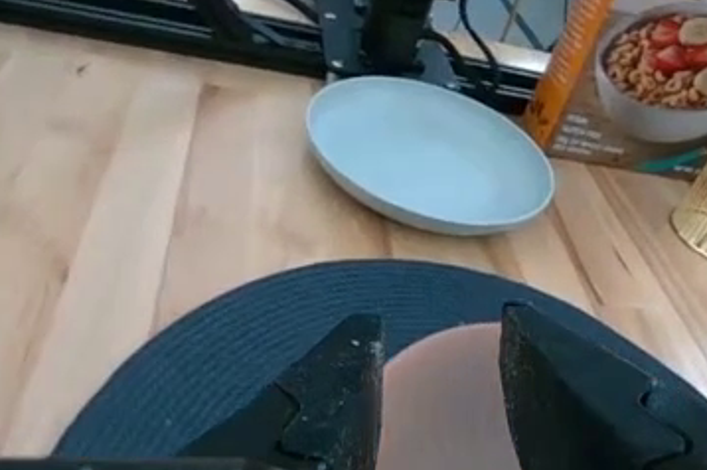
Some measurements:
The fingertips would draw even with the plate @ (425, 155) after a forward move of 408 millimeters.
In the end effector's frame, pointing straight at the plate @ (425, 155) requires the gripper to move down.
